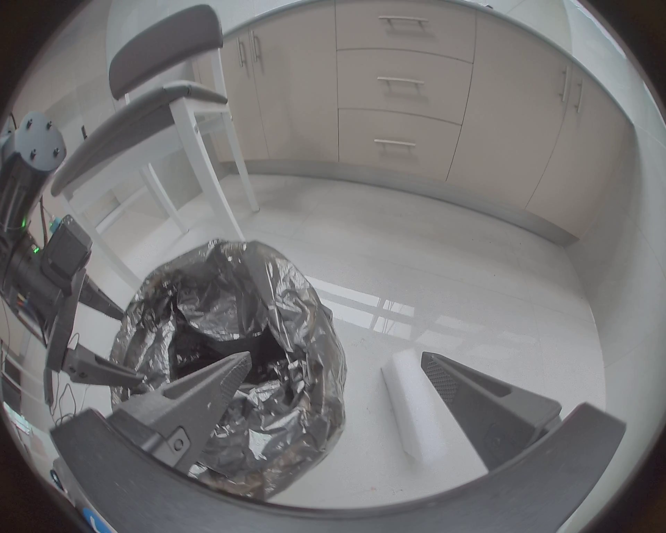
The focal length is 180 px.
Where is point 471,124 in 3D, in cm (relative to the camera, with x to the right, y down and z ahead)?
(45.3, -47.1, 39.6)

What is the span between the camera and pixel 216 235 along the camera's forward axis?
0.612 meters

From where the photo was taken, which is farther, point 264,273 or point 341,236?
point 341,236

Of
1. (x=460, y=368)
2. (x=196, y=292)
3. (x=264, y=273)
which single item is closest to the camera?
(x=460, y=368)

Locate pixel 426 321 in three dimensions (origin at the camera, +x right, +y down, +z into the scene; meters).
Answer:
(0.212, 0.123, 0.371)

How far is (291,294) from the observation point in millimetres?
124

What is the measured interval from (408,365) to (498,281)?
445 millimetres

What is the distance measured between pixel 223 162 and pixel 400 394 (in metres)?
1.338

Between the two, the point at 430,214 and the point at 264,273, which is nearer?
the point at 264,273

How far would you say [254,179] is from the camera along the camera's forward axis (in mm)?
920

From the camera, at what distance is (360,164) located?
2.230 feet

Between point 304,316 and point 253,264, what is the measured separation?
0.225ft

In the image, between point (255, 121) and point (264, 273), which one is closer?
point (264, 273)

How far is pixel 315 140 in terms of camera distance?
2.166 feet

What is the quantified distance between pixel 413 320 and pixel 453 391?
347mm

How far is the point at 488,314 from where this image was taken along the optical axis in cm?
36.2

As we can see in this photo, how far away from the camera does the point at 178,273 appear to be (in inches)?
6.34

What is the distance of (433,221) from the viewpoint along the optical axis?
1.989ft

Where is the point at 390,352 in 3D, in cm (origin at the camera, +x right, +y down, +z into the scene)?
(11.6, 17.2, 33.4)

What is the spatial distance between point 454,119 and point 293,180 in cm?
75.6

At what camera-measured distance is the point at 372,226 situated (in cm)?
59.5

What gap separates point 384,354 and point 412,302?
0.146 m

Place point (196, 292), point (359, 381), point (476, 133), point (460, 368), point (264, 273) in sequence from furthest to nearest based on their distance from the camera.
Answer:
point (476, 133) > point (359, 381) > point (196, 292) > point (264, 273) > point (460, 368)
